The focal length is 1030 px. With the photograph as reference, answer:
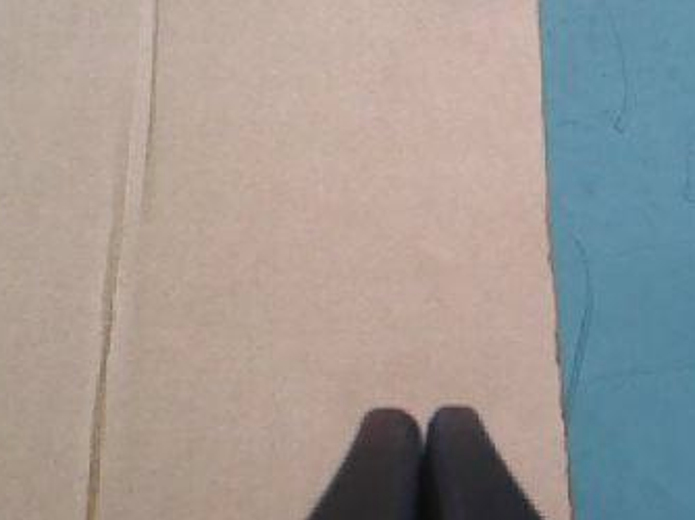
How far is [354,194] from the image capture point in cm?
24.7

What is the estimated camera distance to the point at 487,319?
0.775 feet

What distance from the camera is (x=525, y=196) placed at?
9.59 inches

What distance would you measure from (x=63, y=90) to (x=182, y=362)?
0.077 meters

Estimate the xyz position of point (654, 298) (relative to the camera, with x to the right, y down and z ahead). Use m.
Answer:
(0.071, 0.009, 0.235)

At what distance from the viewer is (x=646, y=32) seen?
0.834 ft

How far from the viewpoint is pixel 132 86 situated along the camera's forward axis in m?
0.259

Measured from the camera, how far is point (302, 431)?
0.232 meters

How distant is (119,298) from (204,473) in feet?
0.149

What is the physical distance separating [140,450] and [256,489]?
1.09 inches

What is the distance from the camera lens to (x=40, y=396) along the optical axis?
238 millimetres

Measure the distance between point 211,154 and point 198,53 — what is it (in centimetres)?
2.8

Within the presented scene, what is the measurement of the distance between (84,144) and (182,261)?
0.040m

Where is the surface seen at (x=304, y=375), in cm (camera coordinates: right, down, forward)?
(-1.0, 2.6, 23.5)

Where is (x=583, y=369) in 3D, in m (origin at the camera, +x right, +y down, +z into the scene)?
(0.054, 0.025, 0.232)

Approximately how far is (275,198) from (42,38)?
0.075 metres

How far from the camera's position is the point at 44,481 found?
0.764 feet

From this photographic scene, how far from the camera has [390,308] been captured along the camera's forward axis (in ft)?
0.782
